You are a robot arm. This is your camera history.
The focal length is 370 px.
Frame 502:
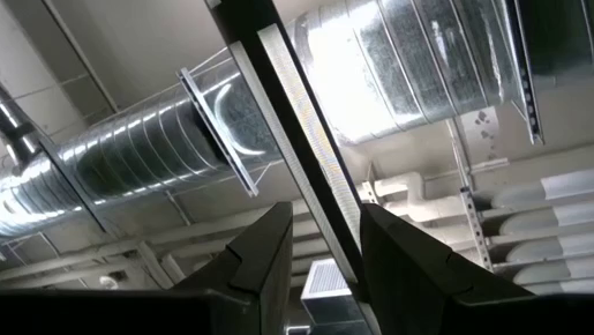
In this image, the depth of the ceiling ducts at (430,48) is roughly 87 cm.
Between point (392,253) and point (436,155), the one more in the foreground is point (392,253).
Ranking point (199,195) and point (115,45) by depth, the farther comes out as point (199,195).
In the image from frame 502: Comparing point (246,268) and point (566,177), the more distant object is point (566,177).
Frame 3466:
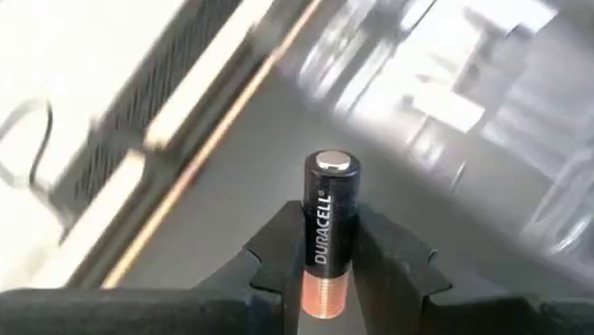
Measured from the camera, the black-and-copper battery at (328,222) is 9 cm away.
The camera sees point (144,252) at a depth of 28 cm.
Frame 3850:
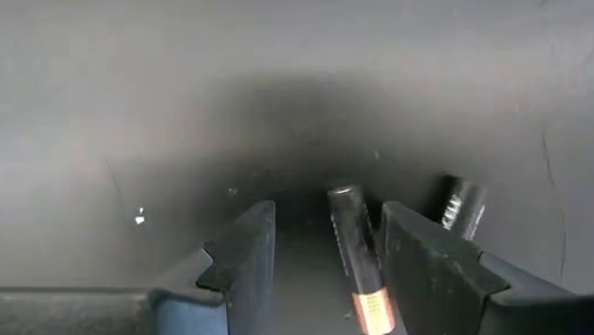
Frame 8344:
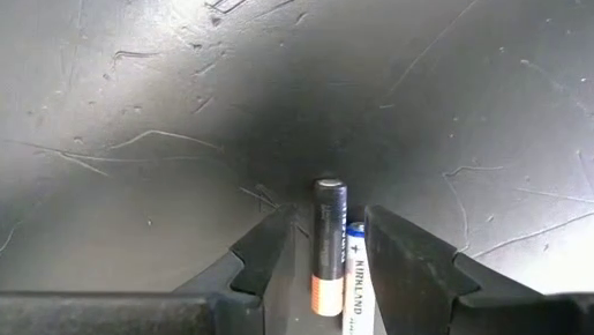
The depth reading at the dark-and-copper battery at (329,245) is 11 cm.
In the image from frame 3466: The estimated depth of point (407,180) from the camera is 26 cm.
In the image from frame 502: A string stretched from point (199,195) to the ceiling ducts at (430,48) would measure 191 cm.
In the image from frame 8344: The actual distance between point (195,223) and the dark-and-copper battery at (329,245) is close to 4 cm.
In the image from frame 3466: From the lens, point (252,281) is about 6 cm away.
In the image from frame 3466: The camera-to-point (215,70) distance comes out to 27 cm.
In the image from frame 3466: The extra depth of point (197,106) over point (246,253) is 20 cm.
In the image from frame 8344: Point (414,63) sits 12 cm from the camera.
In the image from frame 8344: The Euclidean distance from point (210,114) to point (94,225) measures 5 cm.
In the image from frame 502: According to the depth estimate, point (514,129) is 174 cm from the camera.
